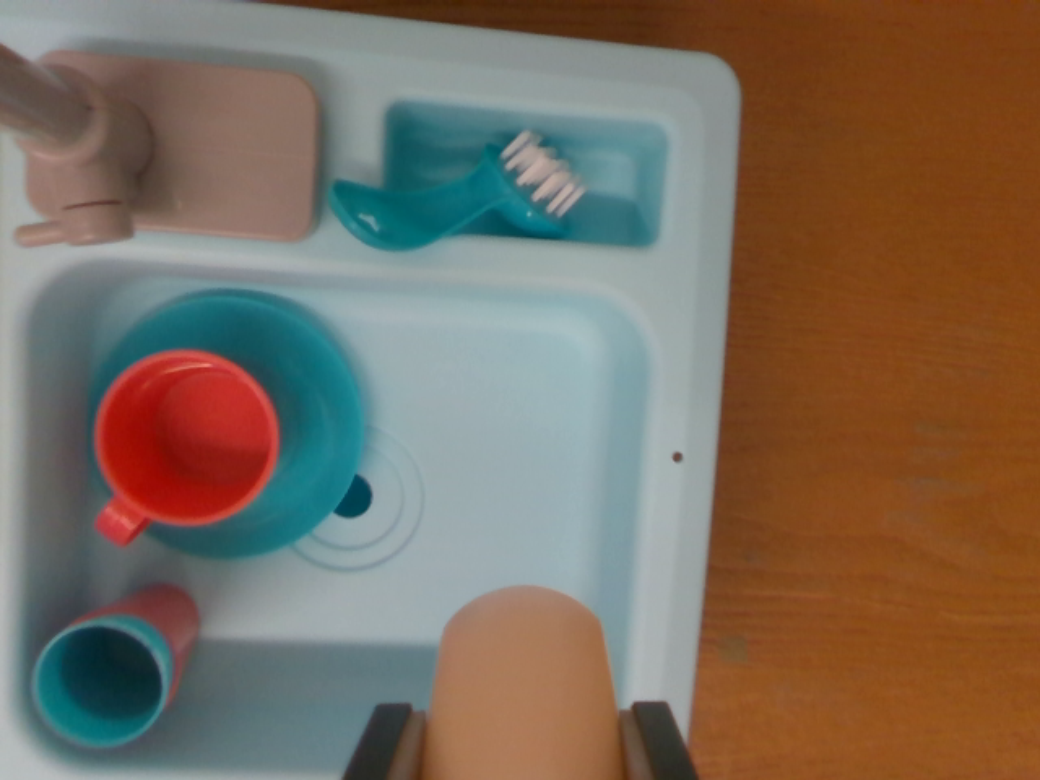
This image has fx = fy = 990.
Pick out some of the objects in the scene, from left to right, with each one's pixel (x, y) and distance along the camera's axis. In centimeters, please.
1. red cup: [104, 680]; 35.2 cm
2. red cup: [184, 437]; 37.3 cm
3. teal brush: [524, 181]; 32.7 cm
4. light blue toy sink: [541, 411]; 39.0 cm

